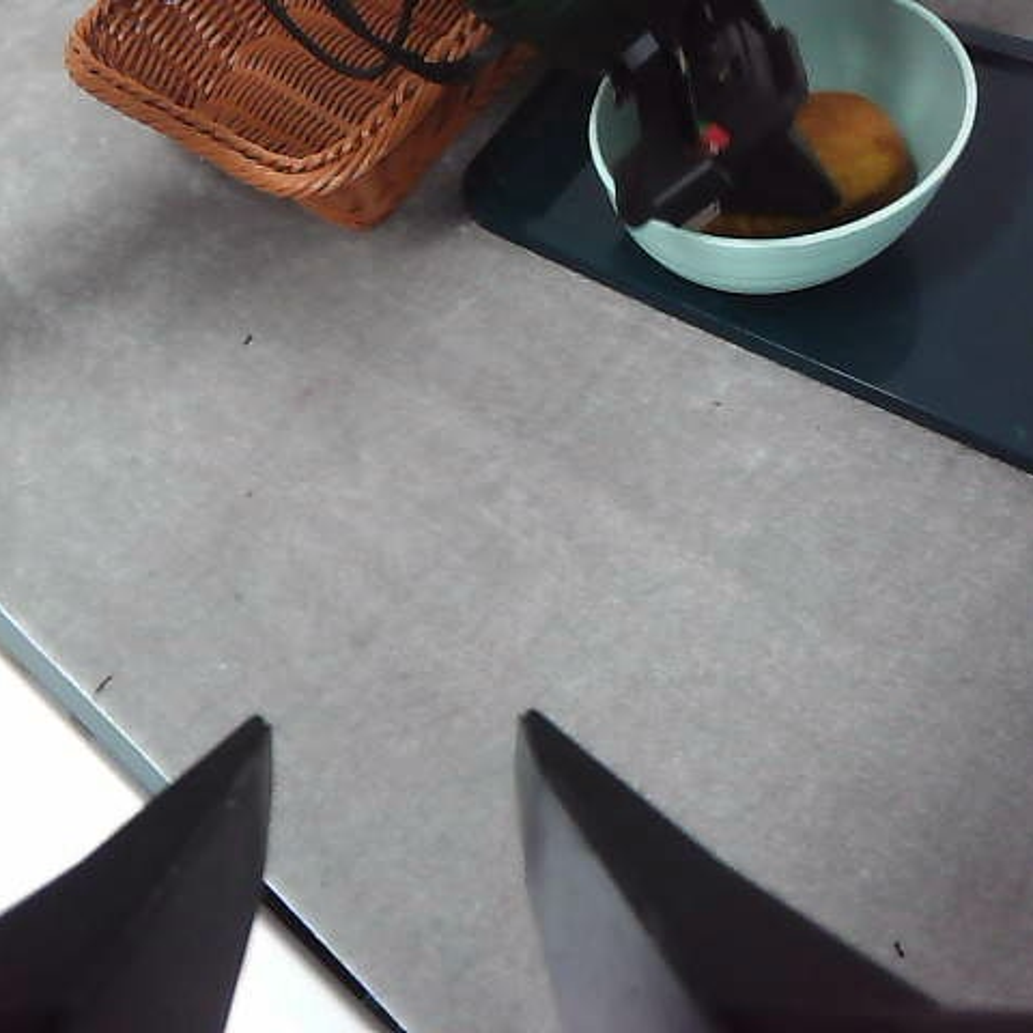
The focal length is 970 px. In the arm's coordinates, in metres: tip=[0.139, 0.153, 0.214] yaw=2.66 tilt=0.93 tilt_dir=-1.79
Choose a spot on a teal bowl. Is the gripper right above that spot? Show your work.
Teal bowl: pixel (892, 52)
Going straight down, the gripper lands at: (605, 929)
Offset right in the picture: about 0.133 m
Offset up in the picture: about 0.267 m
Picture right, in the arm's axes = (cos(yaw), sin(yaw)) = (cos(2.66), sin(2.66)) = (-0.886, 0.463)
Picture up, in the arm's axes = (-sin(yaw), cos(yaw)) = (-0.463, -0.886)
Move = offset right * picture right + offset up * picture up = 0.133 * (-0.886, 0.463) + 0.267 * (-0.463, -0.886) = (-0.241, -0.175) m
New position = tip + move = (0.139, 0.153) + (-0.241, -0.175) = (-0.102, -0.022) m
Distance to move = sqrt((-0.241)^2 + (-0.175)^2) = 0.298 m
Lined up (within 0.02 m)? 0.298 >= 0.02, so no
